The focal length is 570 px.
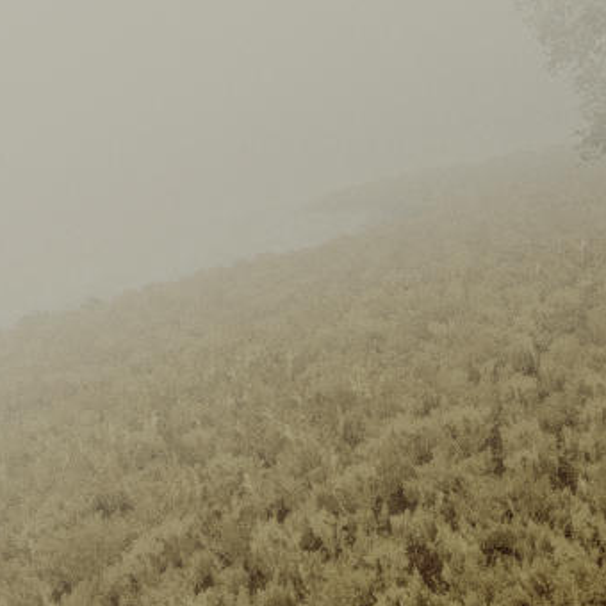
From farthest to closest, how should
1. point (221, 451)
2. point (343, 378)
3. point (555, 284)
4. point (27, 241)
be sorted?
point (27, 241) > point (555, 284) > point (343, 378) > point (221, 451)

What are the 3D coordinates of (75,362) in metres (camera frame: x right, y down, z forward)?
(-5.13, 1.28, 14.04)

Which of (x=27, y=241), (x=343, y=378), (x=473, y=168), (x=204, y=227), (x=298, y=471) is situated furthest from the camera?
(x=27, y=241)

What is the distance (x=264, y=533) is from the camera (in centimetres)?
638

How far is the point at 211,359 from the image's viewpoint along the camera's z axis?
40.4ft

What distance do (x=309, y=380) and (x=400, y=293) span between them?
188 inches

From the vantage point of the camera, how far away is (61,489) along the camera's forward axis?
29.1 ft

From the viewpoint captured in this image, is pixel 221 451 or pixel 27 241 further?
pixel 27 241

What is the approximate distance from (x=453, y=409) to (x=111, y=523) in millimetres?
4590

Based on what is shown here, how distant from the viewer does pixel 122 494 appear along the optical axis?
8.64 meters

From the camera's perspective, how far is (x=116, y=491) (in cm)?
855

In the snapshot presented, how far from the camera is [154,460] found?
9191mm

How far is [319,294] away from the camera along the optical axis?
627 inches

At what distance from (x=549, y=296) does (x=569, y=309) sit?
16.9 inches

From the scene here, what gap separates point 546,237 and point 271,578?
13.5m

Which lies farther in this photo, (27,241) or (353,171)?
(353,171)

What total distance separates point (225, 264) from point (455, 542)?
19.9 metres

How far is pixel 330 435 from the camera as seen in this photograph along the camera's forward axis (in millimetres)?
8144

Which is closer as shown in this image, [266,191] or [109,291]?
[109,291]

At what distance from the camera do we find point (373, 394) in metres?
8.88

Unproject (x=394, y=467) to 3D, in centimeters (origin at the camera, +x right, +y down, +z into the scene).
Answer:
(115, 196, 708)
